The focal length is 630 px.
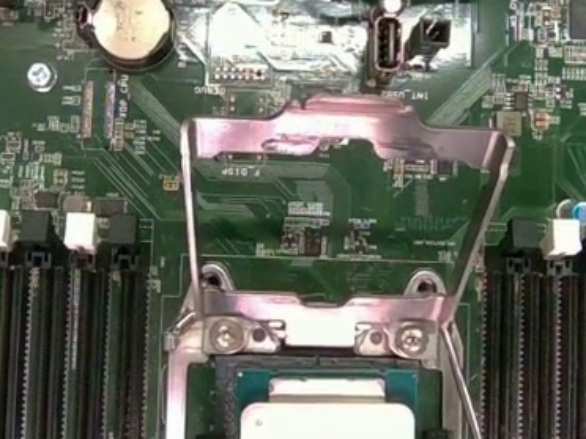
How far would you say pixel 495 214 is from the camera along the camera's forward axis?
0.544 feet

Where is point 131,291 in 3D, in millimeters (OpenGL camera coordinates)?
(-41, -18, -159)

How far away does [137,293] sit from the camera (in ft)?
0.523

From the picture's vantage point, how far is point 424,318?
0.159 meters

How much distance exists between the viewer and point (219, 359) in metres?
0.158

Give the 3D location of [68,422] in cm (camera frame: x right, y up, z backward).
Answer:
(-5.7, -5.1, -15.8)

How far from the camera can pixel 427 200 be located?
0.165m

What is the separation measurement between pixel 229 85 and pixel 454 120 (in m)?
0.061

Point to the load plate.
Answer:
(262, 137)

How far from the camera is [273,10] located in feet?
0.541

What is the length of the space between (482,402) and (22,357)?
0.386 ft

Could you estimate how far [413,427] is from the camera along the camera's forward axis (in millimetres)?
154

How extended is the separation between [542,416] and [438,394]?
2.7 centimetres

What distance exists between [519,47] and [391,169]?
48mm

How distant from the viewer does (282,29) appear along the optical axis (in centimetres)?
16.5
